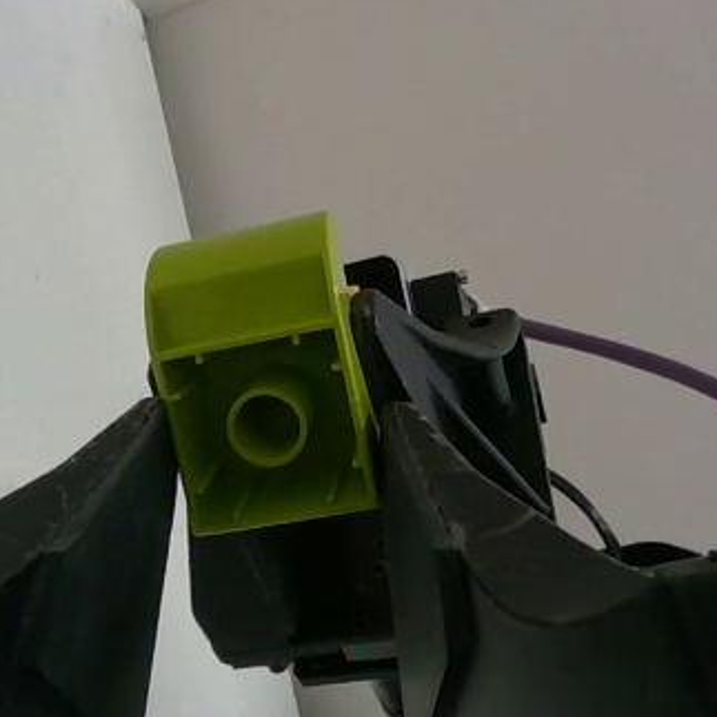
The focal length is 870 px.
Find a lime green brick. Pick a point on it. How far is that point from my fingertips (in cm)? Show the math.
Where the fingertips would meet: at (289, 417), depth: about 14.9 cm
Lime green brick: at (258, 378), depth: about 14.1 cm
Forward = object depth - fingertip depth = 14.1 - 14.9 = -0.8 cm
Right of the fingertips: about -0.5 cm
Down from the fingertips: about -0.7 cm
Distance = sqrt(forward^2 + right^2 + down^2) = sqrt((-0.8)^2 + (-0.5)^2 + (-0.7)^2) = 1.2 cm
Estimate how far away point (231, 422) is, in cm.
13.7
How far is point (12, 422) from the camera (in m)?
0.427
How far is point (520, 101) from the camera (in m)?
0.777
